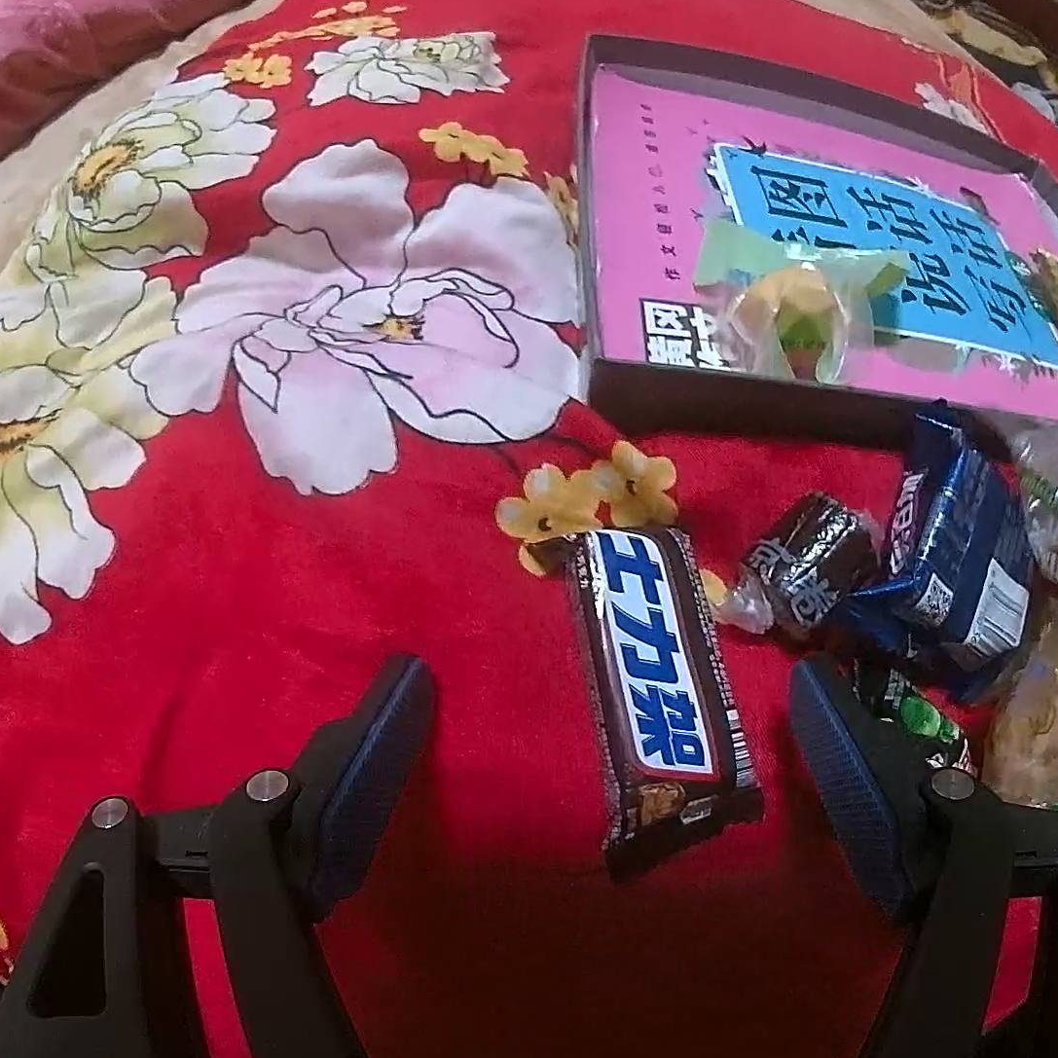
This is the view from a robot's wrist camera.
> Does a 1.7 cm opening suffice to grasp the brown chocolate bar @ (674, 746) across its width? Write 1 for yes and 0 for no.
0
> If I'm looking through this camera, how far away is the brown chocolate bar @ (674, 746) (cm)?
11 cm.
> For the log: distance between the blue packet @ (950, 592) and the brown chocolate bar @ (674, 746) (cm)?
8 cm.
> What depth does the camera see the blue packet @ (950, 592) at (cm)?
13 cm.
